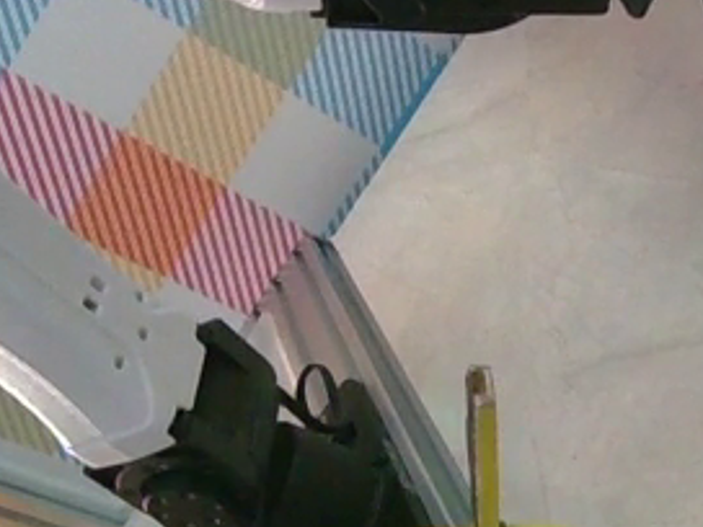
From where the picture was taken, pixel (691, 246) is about 16.8 in away.
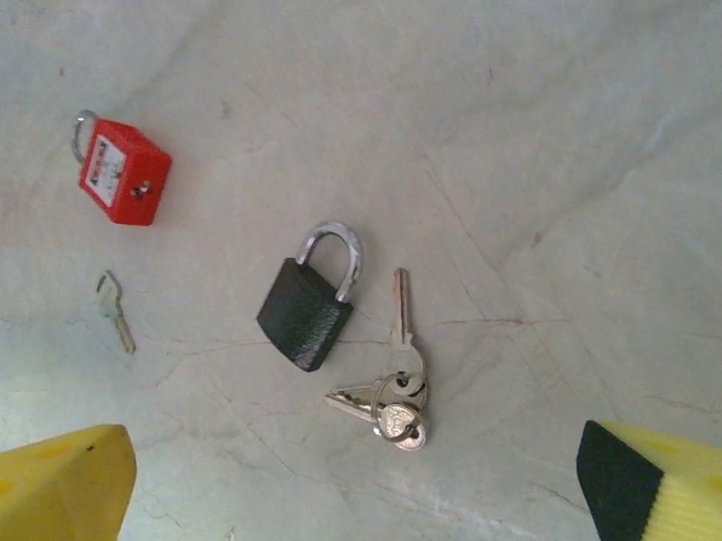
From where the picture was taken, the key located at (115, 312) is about 10.1 in away.
